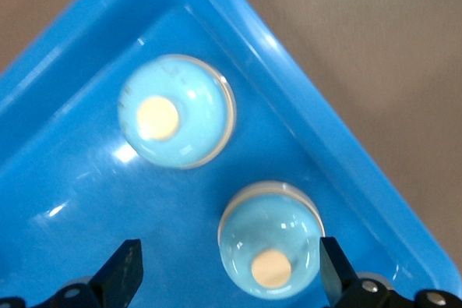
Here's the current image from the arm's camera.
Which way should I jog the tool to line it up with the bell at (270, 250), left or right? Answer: right
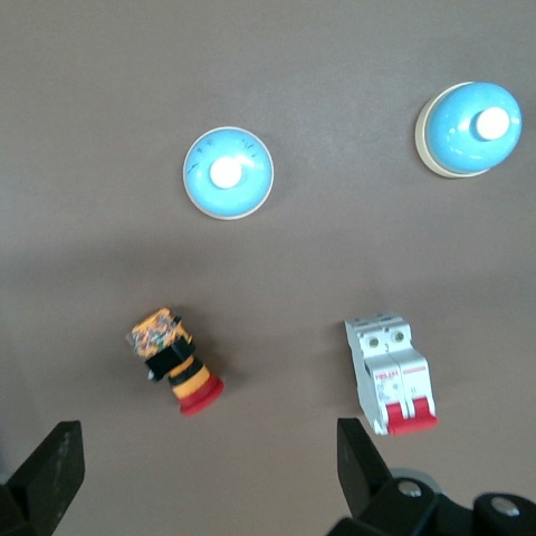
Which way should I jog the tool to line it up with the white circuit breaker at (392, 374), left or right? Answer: right
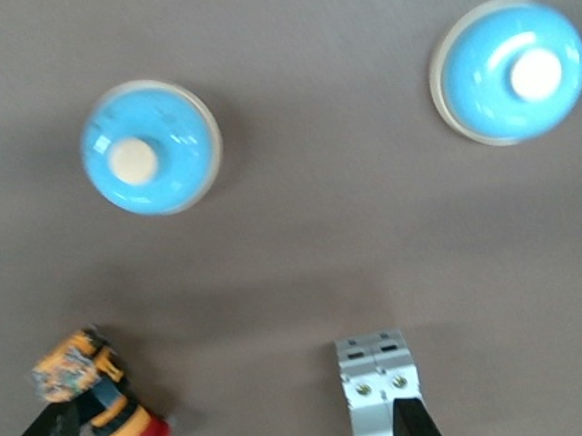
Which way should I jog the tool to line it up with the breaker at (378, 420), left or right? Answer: right
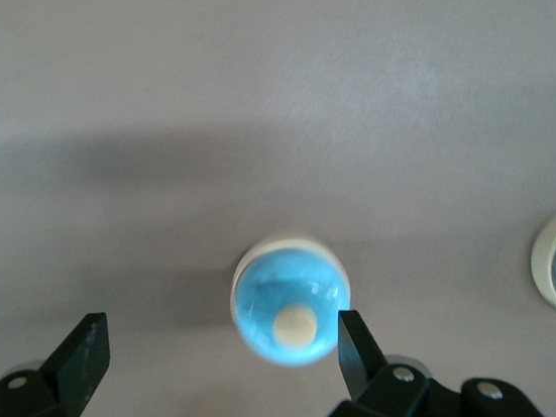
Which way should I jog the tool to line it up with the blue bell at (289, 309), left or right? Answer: right
